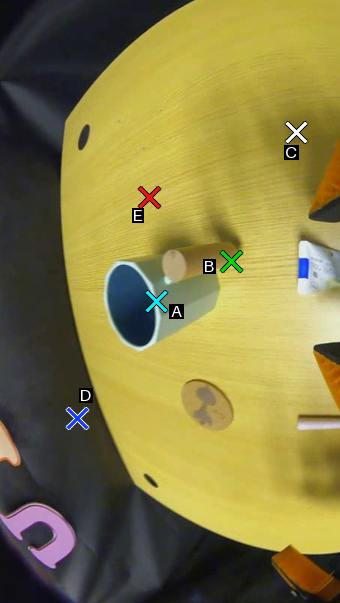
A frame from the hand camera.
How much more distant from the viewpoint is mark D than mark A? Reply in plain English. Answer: Mark D is 364 mm farther back.
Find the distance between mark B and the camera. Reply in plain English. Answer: 183 mm.
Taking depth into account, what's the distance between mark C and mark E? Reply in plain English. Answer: About 197 mm apart.
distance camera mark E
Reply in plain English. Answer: Looks like 271 mm.
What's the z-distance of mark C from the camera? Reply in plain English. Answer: The camera is 137 mm from mark C.
